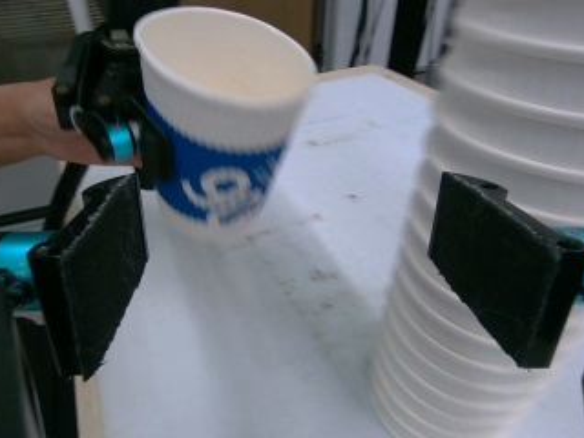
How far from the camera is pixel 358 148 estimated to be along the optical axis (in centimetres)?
48.8

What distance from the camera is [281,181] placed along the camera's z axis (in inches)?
16.83

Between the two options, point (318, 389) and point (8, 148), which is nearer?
point (318, 389)

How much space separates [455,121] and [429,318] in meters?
0.082

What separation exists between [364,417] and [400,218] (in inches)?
7.74

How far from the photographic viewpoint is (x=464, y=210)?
100 millimetres

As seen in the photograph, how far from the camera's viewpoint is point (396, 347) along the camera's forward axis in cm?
19.7

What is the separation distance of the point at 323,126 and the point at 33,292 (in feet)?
1.604

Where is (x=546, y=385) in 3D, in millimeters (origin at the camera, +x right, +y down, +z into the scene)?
(110, 73, 182)

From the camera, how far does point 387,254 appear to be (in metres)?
0.341

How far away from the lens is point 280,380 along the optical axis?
0.248m

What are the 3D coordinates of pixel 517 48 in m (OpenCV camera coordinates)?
(0.058, -0.044, 0.107)

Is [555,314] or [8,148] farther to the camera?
[8,148]

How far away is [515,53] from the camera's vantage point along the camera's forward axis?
108 mm

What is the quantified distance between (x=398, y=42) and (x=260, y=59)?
1.355 meters

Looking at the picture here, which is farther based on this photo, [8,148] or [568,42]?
[8,148]

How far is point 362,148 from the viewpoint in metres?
0.488

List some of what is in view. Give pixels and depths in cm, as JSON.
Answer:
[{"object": "cup", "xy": [223, 137], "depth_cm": 15.6}]
